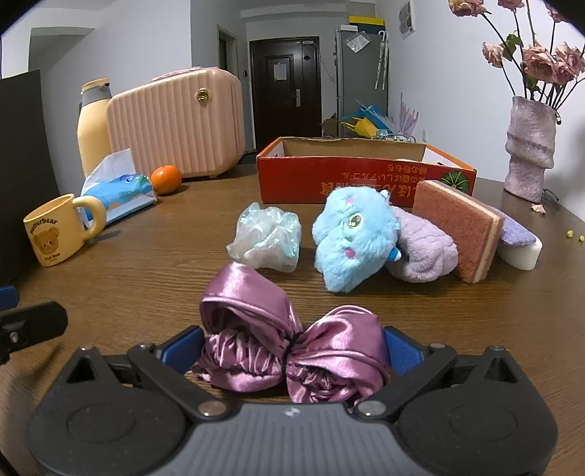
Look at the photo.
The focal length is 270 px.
Depth estimate for the point at (451, 66), please.
=> 1009 mm
Find a lilac fleece roll and give the pixel.
=> (428, 249)
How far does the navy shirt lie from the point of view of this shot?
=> The camera can't see the navy shirt from here.
which one is more distant the point at (266, 342) or the point at (164, 150)
=> the point at (164, 150)
Point to a plastic bag, then give the depth in mm.
=> (267, 238), 221 mm
